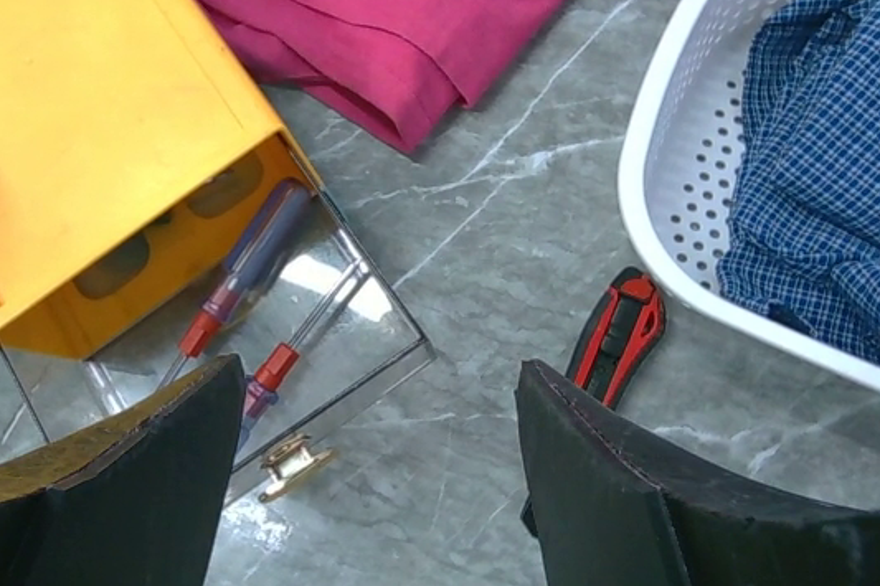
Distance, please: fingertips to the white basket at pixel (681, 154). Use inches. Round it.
13
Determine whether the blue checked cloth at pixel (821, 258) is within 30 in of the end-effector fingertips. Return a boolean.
true
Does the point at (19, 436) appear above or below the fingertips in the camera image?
below
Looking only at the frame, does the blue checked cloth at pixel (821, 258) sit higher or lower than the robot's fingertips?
higher
